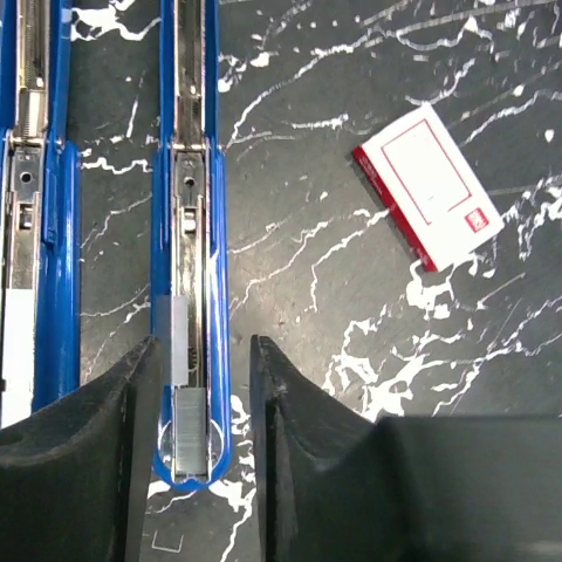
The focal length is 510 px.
Taking its longest dimension, the small white staple box @ (410,158) measures about 69 millimetres.
The breadth of the small white staple box @ (410,158) is about 41 millimetres.
